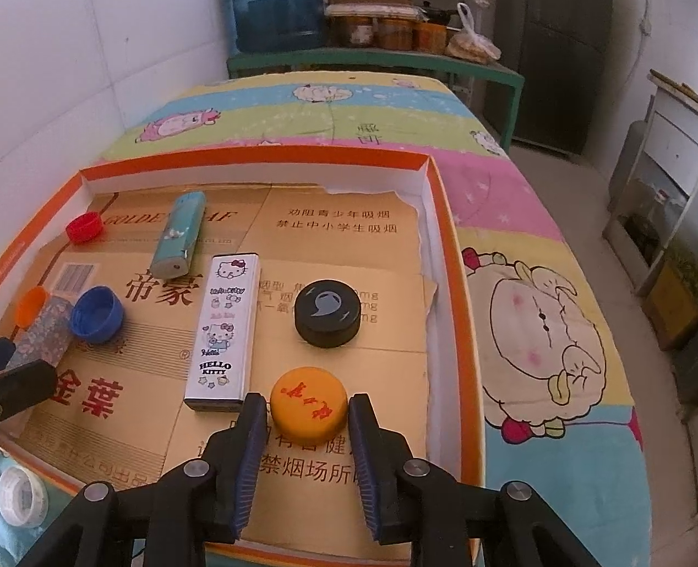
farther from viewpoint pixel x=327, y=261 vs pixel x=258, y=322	pixel x=327, y=261
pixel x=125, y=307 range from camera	154 mm
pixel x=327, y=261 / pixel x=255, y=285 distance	45 mm
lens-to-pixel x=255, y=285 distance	154 mm
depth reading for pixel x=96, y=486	53 mm
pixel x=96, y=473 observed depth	97 mm
